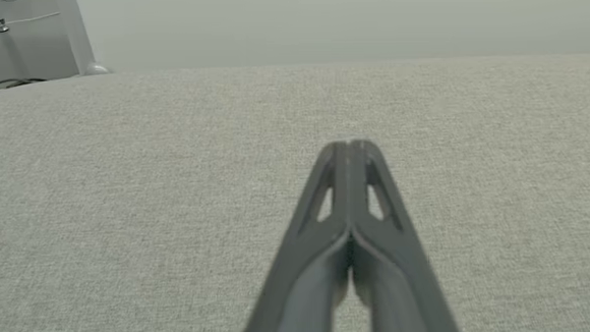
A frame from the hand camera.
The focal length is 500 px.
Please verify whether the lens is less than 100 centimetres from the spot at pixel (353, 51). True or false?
True
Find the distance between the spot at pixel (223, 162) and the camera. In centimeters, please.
34.0 centimetres
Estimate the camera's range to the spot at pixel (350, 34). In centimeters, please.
69.1 centimetres
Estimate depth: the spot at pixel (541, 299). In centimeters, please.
24.0 centimetres
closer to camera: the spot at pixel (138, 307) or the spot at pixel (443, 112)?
The spot at pixel (138, 307)
